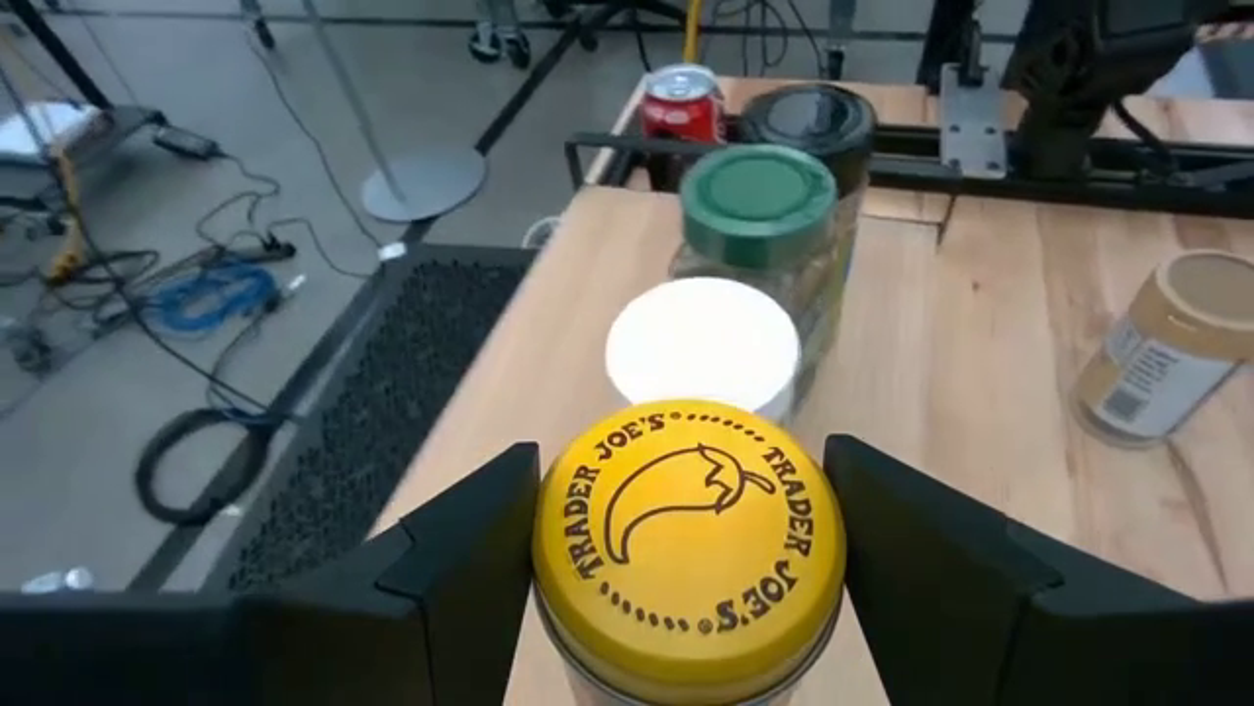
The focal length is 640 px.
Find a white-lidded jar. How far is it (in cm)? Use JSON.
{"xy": [702, 344], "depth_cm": 15.0}
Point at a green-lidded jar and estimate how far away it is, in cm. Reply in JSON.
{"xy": [759, 187], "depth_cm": 18.4}
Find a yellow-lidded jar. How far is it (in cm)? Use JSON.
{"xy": [690, 538], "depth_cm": 9.2}
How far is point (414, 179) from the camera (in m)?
2.01
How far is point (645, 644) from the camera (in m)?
0.08
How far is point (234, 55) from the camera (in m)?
2.81
